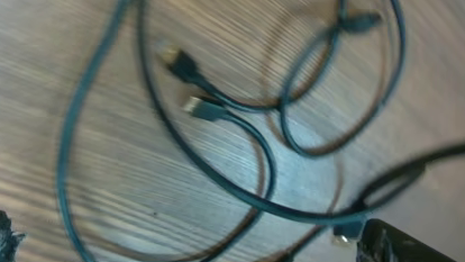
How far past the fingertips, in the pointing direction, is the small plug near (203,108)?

Approx. 5.8 inches

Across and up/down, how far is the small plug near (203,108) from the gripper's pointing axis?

Right by 0.4 inches and down by 1.5 inches

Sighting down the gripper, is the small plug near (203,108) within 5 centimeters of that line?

Yes

